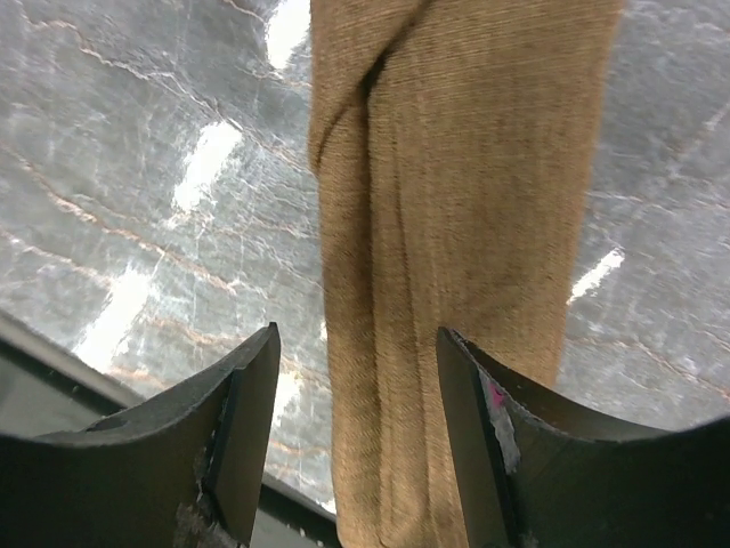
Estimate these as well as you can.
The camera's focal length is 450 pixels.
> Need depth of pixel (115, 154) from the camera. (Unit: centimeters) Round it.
16 cm.
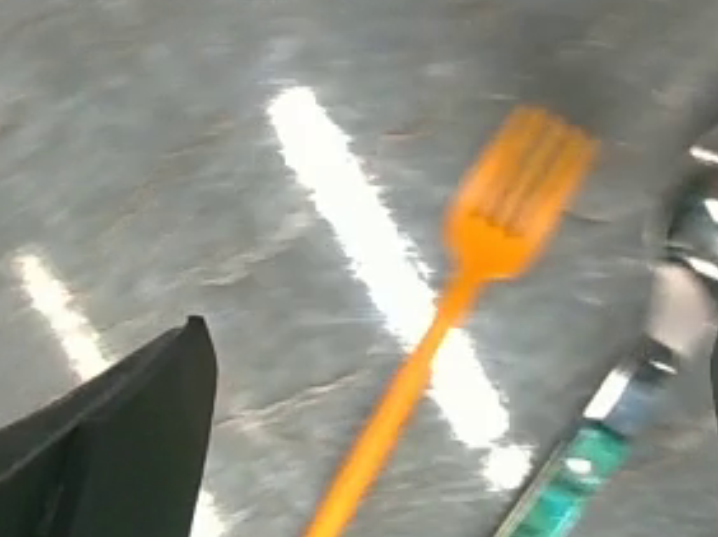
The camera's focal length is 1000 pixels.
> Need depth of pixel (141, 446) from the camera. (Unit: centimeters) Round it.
12 cm.
